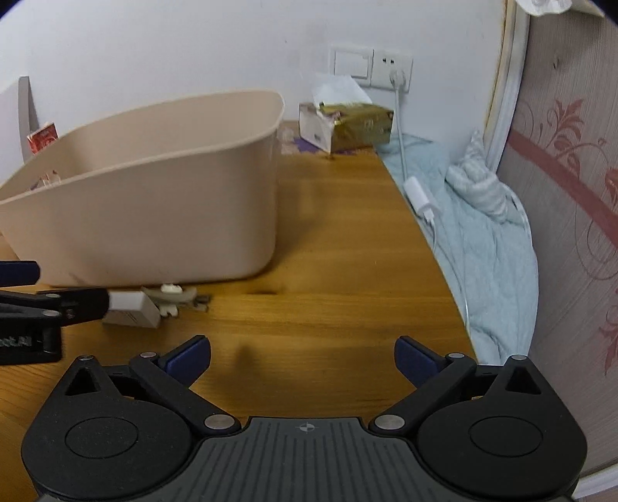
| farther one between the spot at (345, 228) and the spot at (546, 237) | the spot at (546, 237) |
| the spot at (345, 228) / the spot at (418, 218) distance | 18 cm |
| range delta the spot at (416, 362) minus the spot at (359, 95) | -33 cm |
